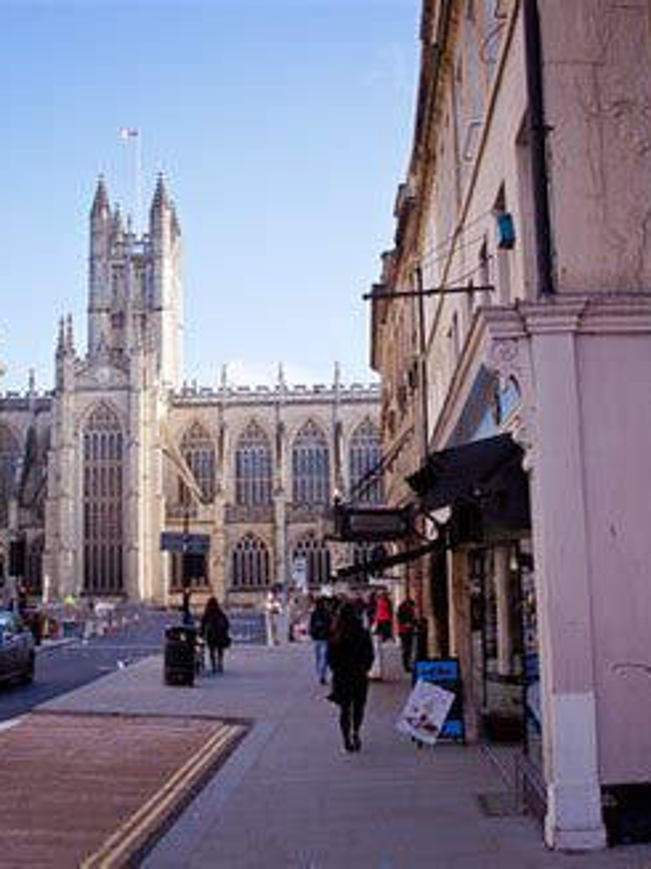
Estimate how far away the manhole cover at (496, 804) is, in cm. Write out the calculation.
Opposite edges: (478, 805), (520, 803)
Actual size ≈ 34.4 cm
Size in pixels = √((520 − 478)² + (805 − 803)²) = 42 px
Focal length ≈ 1120 px
Distance = focal length × actual size / size in pixels = 1120 × 34.4 / 42 = 917.3 cm
